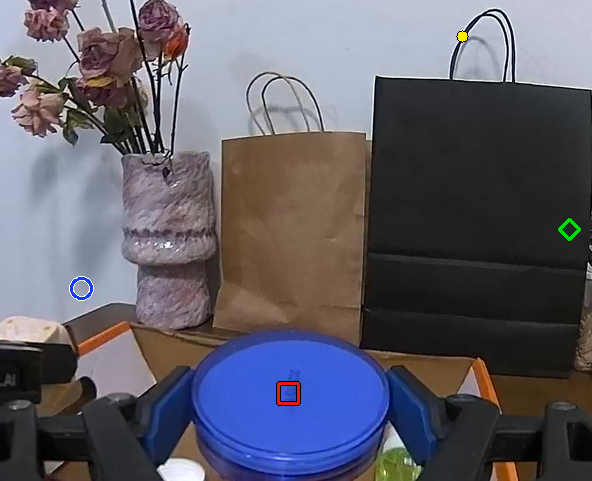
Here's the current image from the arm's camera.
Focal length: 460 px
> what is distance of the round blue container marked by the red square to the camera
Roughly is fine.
5 inches.
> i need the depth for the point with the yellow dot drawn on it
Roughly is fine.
22 inches.
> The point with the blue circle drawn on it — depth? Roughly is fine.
32 inches.
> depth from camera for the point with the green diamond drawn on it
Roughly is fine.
18 inches.
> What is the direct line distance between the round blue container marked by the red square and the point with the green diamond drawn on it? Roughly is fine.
17 inches.
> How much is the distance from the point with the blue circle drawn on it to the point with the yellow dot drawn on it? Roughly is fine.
30 inches.
